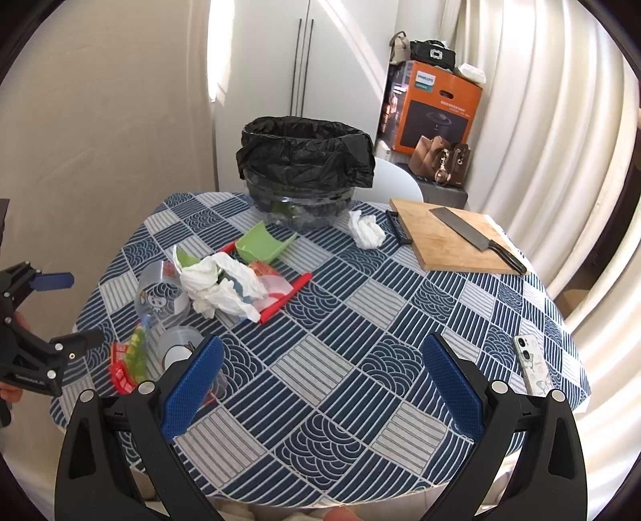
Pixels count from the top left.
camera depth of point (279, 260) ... 0.414 m
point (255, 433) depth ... 0.213 m
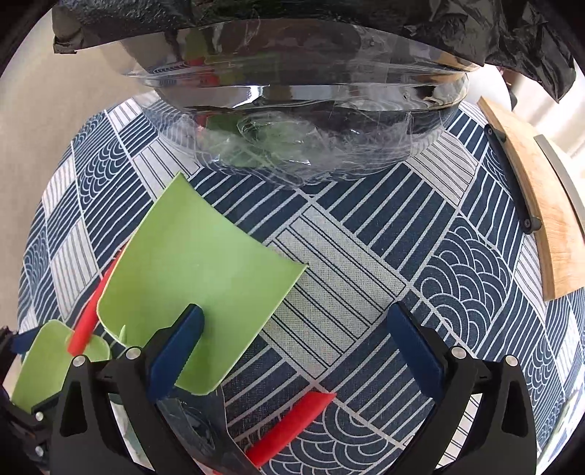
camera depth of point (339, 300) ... 0.115 m
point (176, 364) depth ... 0.075 m
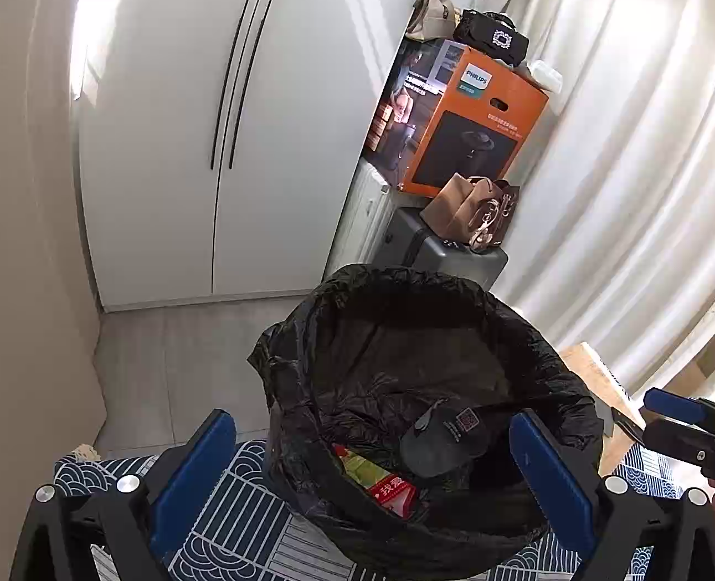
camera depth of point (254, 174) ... 1.094 m
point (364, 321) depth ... 0.310 m
